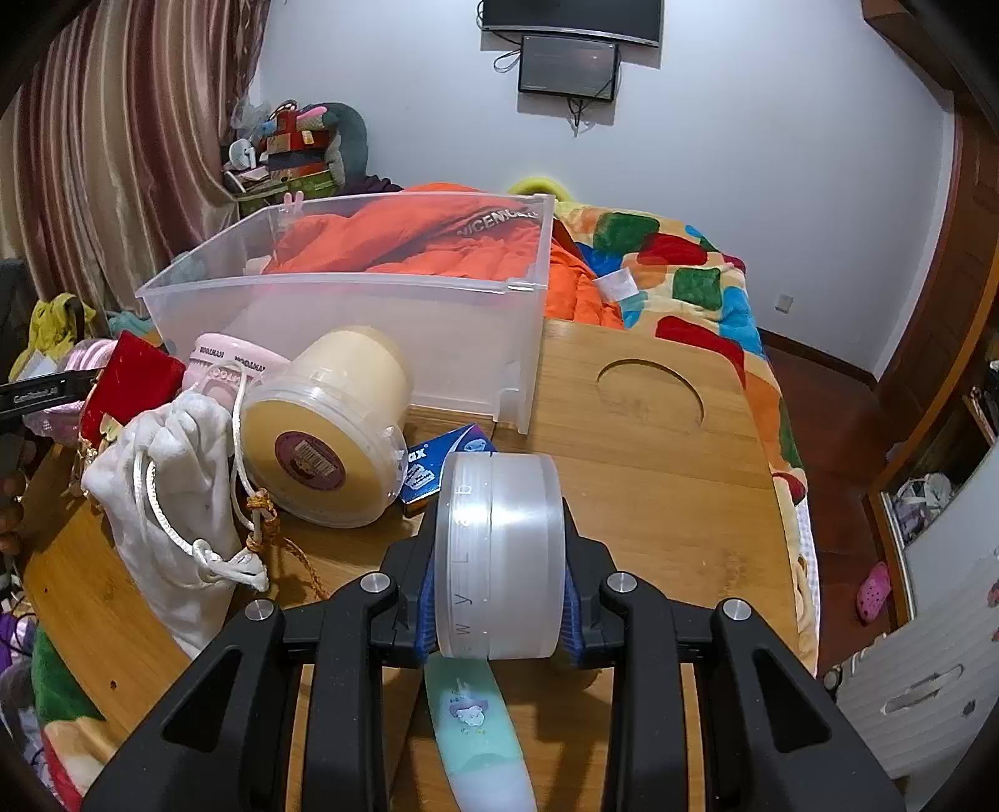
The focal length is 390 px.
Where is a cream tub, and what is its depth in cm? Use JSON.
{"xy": [325, 425], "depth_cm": 11.1}
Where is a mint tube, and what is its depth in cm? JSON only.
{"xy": [481, 731], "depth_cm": 8.7}
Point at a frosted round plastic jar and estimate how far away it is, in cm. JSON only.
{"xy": [500, 550], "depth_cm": 8.2}
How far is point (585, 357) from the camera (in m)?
0.240
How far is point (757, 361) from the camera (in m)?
0.504
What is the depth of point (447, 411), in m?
0.194
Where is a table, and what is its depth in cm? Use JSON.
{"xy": [656, 475], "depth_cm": 17.7}
